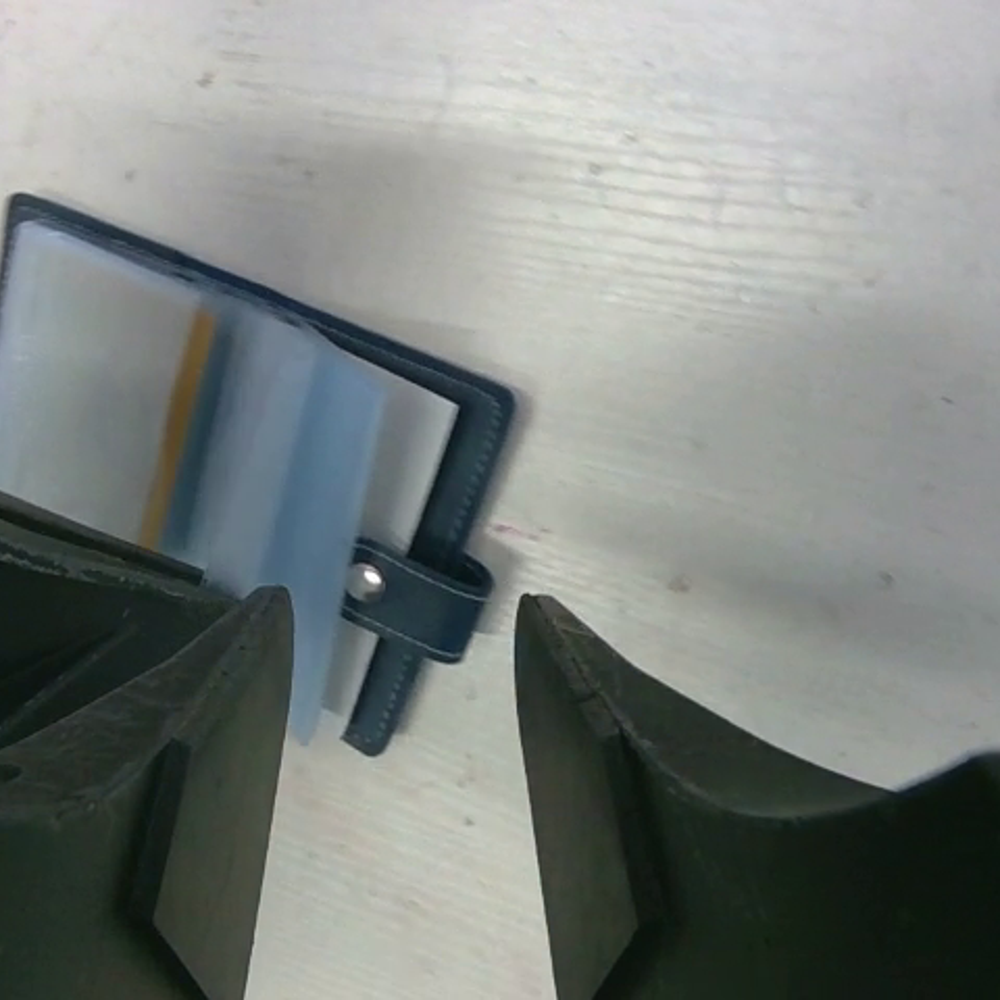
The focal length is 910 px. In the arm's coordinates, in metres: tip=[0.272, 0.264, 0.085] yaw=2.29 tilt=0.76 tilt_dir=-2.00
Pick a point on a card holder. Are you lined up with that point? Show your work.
Card holder: pixel (207, 417)
Going straight down, the gripper lands at: (523, 513)
Gap right in the picture: about -0.084 m
Gap up in the picture: about 0.022 m
Picture right, in the arm's axes = (cos(yaw), sin(yaw)) = (cos(2.29), sin(2.29)) = (-0.659, 0.752)
Picture up, in the arm's axes = (-sin(yaw), cos(yaw)) = (-0.752, -0.659)
Move = gap right * picture right + gap up * picture up = -0.084 * (-0.659, 0.752) + 0.022 * (-0.752, -0.659) = (0.039, -0.078) m
Goal = tip + move = (0.272, 0.264) + (0.039, -0.078) = (0.311, 0.186) m
Distance to move = sqrt(0.039^2 + (-0.078)^2) = 0.087 m
Lined up (within 0.02 m)? 0.087 >= 0.02, so no
